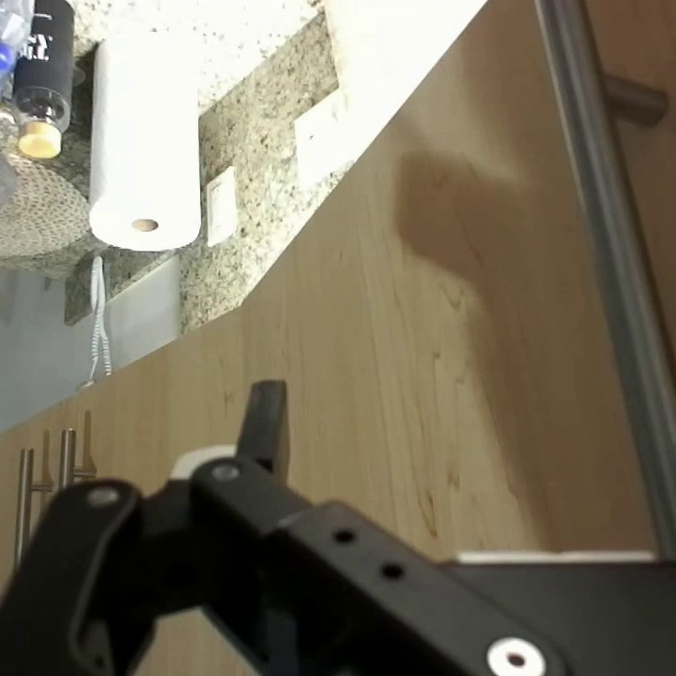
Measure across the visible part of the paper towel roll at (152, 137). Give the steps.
Actual size ≈ 15.0 cm
Edges: (92, 137), (197, 137)
Size in the image = 197 - 92 = 105 px
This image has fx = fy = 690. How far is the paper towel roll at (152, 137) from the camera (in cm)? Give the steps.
Depth = focal length · actual size / size in the image = 690 · 15.0 / 105 = 98.6 cm
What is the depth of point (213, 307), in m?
1.10
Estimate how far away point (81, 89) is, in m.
1.10
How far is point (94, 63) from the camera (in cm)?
106.4
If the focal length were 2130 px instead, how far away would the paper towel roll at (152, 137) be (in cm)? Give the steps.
Depth = focal length · actual size / size in the image = 2130 · 15.0 / 105 = 304.3 cm
